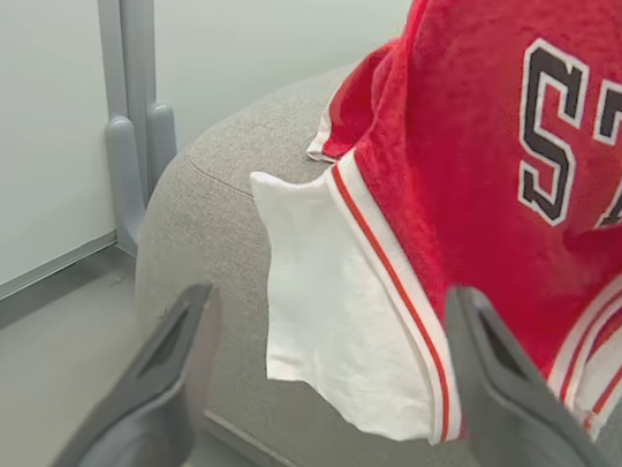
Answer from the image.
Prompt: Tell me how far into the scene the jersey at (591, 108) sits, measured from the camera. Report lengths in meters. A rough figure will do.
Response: 0.20

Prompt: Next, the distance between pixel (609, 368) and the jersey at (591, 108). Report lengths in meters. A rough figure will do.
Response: 0.10

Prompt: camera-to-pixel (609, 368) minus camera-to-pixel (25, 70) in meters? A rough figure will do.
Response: -0.37

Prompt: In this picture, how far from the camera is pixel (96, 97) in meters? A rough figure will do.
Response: 0.67

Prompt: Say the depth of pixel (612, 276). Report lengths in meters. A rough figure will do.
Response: 0.21

